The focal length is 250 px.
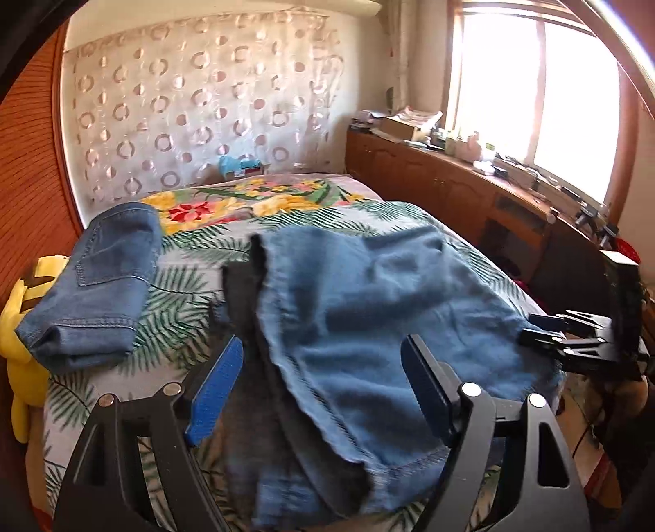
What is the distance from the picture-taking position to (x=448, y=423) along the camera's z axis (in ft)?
0.20

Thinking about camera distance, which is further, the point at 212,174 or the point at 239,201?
the point at 212,174

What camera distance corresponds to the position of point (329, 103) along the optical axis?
1.71 meters

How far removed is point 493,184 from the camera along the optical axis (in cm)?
102.6

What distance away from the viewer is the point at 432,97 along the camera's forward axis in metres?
1.44

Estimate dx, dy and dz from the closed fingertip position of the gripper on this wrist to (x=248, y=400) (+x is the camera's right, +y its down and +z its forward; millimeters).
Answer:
(-52, 55, 31)

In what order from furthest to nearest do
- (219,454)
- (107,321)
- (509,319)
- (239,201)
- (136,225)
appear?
(239,201)
(136,225)
(509,319)
(107,321)
(219,454)

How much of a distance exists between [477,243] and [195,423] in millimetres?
1492

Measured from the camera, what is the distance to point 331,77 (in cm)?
157.2

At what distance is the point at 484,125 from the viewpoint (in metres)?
1.26

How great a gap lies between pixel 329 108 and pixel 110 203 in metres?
1.91

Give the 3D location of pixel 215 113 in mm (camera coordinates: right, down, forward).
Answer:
(-757, -1171, 1433)

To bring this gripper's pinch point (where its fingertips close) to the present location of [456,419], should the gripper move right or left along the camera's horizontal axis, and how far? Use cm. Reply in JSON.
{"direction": "right", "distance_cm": 4.2}

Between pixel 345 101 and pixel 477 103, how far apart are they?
3.576 feet

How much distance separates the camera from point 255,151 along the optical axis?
1.75m

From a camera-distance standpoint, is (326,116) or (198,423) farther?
(326,116)

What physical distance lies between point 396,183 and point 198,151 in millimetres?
1469

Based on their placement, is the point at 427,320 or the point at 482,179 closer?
the point at 427,320

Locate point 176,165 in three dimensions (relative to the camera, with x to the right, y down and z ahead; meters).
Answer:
(-1.067, -0.814, 1.521)

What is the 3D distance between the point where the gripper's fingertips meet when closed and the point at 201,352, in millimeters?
144

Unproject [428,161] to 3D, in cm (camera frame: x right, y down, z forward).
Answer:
(66.8, -71.6, 136.5)

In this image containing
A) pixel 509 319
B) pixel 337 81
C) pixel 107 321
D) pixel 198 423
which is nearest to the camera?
pixel 198 423

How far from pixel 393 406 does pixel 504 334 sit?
0.568 ft

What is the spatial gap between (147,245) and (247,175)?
5.082 feet

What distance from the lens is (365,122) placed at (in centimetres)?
178.4

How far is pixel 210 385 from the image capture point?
0.08 m

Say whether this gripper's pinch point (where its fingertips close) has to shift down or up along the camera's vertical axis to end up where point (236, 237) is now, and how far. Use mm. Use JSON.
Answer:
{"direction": "up", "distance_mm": 93}
